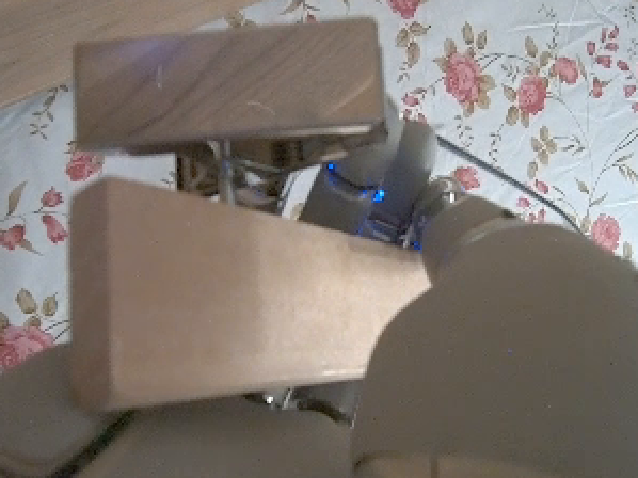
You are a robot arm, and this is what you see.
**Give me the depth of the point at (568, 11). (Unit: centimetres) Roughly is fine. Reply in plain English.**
Around 69 cm.

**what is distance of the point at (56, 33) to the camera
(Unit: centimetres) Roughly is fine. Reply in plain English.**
Depth: 39 cm.

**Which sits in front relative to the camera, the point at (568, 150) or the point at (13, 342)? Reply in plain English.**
The point at (13, 342) sits closer.

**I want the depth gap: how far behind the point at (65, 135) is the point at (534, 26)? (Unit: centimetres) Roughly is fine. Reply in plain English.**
My estimate is 16 cm.

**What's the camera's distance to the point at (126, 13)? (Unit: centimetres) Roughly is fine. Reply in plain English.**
About 42 cm.

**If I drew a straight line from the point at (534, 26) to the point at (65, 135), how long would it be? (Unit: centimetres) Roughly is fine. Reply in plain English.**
It comes to 60 cm.

